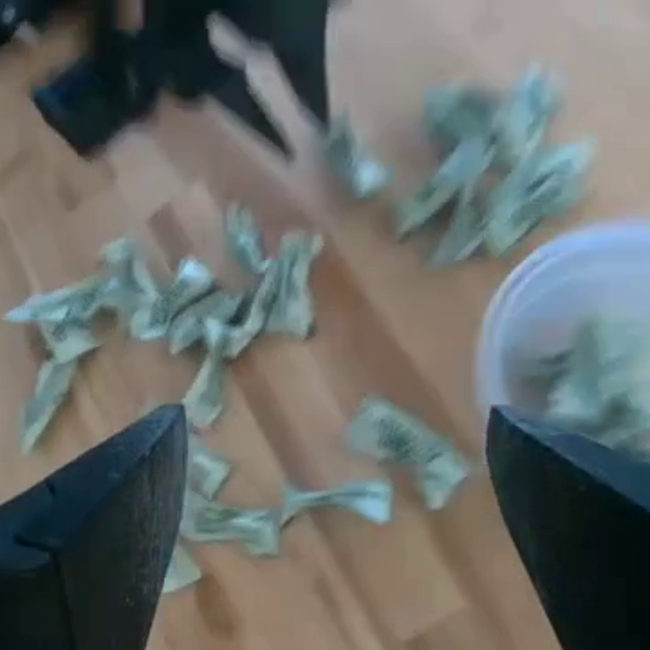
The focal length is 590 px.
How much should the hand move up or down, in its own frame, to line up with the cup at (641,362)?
5.5 centimeters down

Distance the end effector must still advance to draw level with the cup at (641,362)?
15.3 centimeters

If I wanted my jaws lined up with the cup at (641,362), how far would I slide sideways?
15.2 centimeters right

